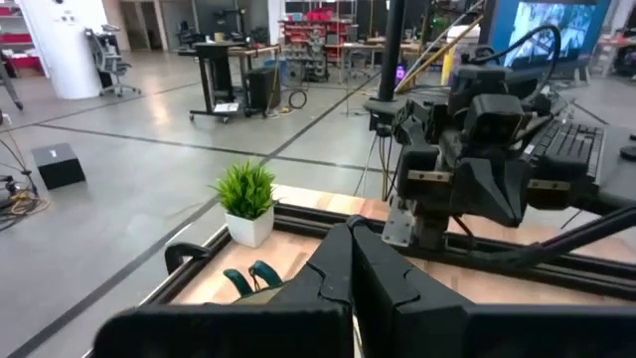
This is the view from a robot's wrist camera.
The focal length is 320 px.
please estimate depth for the spot at pixel (108, 53)
Answer in inches. A rough figure will do. Tell me briefly.
Close to 193 inches.
What depth would a depth sensor at the camera report for the spot at pixel (63, 65)? Answer in inches. A rough figure will do. Tell me briefly.
180 inches.
Measure how much further back the spot at pixel (540, 246) is relative to the spot at pixel (511, 122). Answer in inches. A rough figure will do. Tell me briefly.
Roughly 7 inches farther from the camera.
How far into the scene is the spot at pixel (121, 130), counting from the camera? Answer in inches. A rough figure will do. Tell me briefly.
I'd estimate 147 inches.
Work out how far the spot at pixel (511, 122) is from the spot at pixel (63, 65). Answer in inches. A rough figure will do. Tell me briefly.
Estimated: 236 inches.
What's the spatial distance between the spot at pixel (604, 178) and the spot at pixel (121, 130)? Answer in inches. A rough figure will do. Tell me briefly.
Estimated: 168 inches.
Depth to the spot at pixel (604, 178), please. Answer in inches. A rough figure will do. Tell me briefly.
Close to 27 inches.
How far does the spot at pixel (108, 53) sit from the spot at pixel (503, 112)? Answer in inches. A rough figure will do. Tell me briefly.
I get 238 inches.
